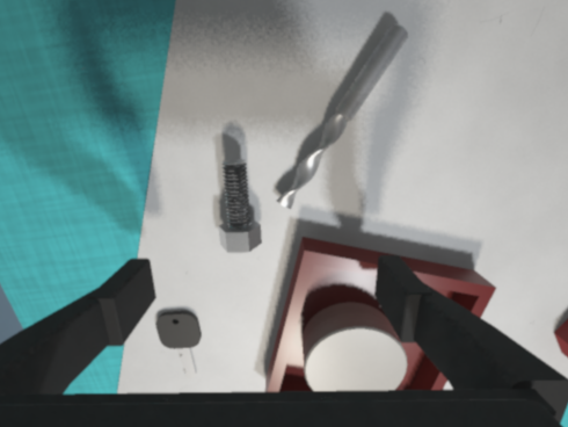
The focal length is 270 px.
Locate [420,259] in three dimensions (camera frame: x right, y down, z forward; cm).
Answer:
(7.6, 2.6, 15.6)

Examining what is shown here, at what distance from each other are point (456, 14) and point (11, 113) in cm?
21.0

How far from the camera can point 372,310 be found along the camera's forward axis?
0.520 feet

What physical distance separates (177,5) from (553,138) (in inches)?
7.29

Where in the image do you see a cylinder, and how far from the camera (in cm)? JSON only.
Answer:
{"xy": [352, 349], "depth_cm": 14.7}

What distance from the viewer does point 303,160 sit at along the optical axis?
5.18 inches

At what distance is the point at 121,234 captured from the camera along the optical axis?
0.152 m

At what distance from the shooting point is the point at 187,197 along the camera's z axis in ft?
0.471

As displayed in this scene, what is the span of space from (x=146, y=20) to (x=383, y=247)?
0.523 ft

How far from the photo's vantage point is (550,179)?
0.142 meters

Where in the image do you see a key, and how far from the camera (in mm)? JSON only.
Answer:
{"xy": [180, 335], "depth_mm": 169}

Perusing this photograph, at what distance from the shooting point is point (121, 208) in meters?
0.147

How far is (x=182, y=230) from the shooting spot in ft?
0.491

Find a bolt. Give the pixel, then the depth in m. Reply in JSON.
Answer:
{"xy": [238, 211], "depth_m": 0.131}

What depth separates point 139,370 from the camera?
0.182 m

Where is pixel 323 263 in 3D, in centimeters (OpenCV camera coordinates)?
(2.0, 2.5, 13.8)
